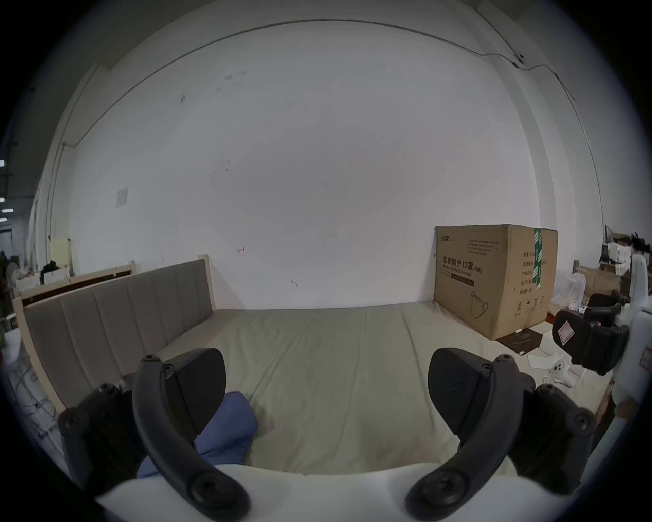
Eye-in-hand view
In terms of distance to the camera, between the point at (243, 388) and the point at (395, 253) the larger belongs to the point at (395, 253).
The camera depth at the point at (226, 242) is 113.0 cm.
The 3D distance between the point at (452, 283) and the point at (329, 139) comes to 113.4 cm.
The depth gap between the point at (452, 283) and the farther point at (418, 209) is 15.3 cm.
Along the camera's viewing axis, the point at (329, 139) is 104.3 cm out.
